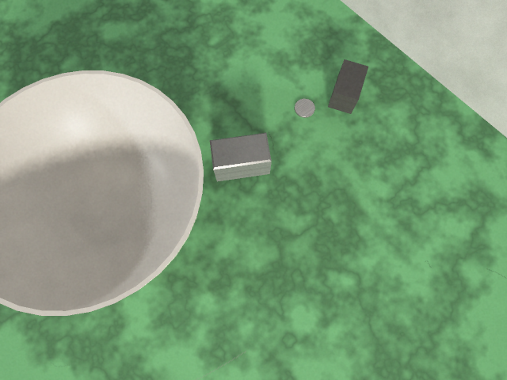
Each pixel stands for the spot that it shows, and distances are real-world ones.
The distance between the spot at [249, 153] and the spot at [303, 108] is 8.5 cm.
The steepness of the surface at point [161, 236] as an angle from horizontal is 40 degrees.
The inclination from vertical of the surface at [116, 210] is 90 degrees.
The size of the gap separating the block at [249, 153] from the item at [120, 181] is 1.5 cm.
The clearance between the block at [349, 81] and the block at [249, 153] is 7.3 cm.
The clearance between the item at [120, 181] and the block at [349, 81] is 13.3 cm.
